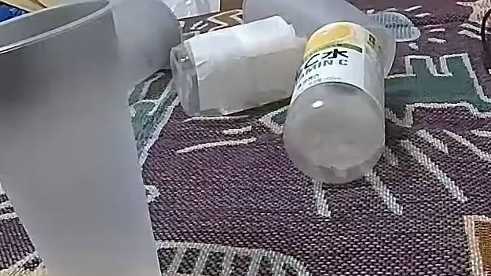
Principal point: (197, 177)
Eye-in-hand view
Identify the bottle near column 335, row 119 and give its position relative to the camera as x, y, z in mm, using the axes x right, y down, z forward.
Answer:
(77, -20, 331)
